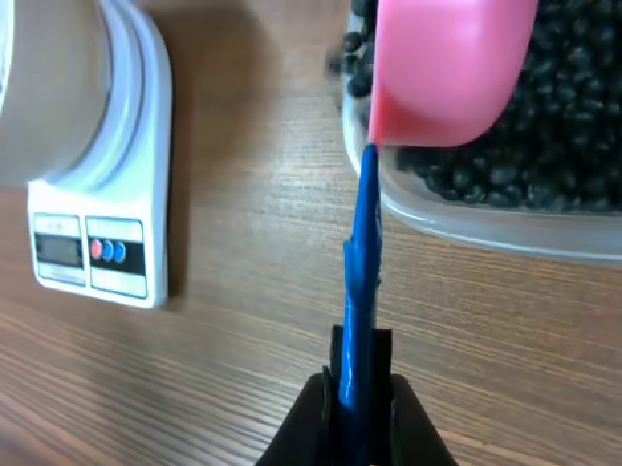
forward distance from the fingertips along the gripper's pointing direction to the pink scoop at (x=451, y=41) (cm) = 4.9
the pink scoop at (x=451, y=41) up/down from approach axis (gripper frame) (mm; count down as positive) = -71
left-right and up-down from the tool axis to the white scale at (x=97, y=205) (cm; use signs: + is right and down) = [-19.0, 3.4]
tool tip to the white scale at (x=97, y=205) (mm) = 289
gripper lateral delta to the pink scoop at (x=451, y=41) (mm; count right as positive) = 23
